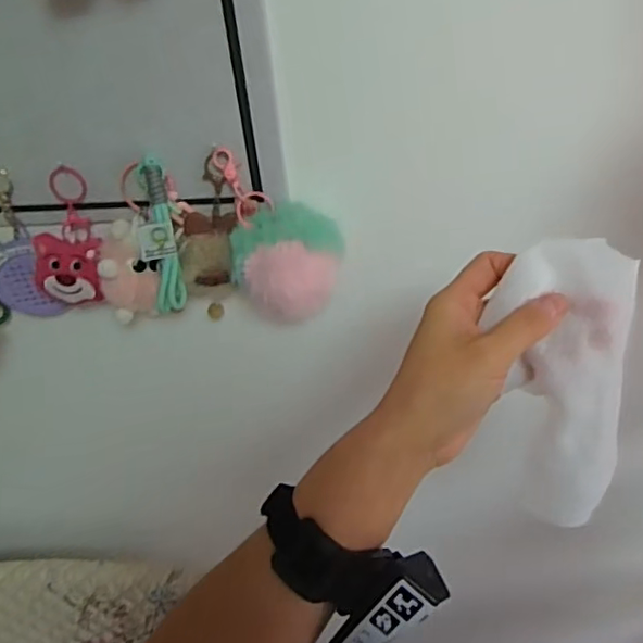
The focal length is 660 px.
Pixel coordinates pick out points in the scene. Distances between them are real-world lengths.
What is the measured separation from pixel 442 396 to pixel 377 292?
0.261 metres

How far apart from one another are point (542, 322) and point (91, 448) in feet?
4.956

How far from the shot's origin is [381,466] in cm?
34.5

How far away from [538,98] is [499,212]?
96mm

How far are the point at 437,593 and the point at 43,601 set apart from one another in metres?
0.618

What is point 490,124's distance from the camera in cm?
53.7

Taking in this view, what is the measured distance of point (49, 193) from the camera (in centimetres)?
54.4

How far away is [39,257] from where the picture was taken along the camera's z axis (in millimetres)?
552

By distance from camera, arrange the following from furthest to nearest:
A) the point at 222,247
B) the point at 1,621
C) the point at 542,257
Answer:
the point at 1,621 → the point at 222,247 → the point at 542,257

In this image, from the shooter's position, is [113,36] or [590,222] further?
[590,222]

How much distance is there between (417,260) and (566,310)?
24.1 cm

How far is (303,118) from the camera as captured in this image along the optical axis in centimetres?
50.1

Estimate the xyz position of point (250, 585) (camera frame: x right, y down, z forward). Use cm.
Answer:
(-4.1, 15.1, 37.8)

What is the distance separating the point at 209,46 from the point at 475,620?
943mm

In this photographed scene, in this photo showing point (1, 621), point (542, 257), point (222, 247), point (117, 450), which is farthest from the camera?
point (117, 450)

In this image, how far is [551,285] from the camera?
345mm

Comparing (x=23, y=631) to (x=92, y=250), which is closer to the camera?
(x=92, y=250)

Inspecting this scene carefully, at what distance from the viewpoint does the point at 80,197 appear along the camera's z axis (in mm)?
541

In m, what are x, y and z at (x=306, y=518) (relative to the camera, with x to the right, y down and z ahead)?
(-0.008, 0.106, 0.354)

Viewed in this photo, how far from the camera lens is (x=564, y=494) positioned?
38.3 cm

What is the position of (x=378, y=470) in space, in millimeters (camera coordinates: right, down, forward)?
(30, 78, 345)

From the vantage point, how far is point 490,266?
14.42 inches
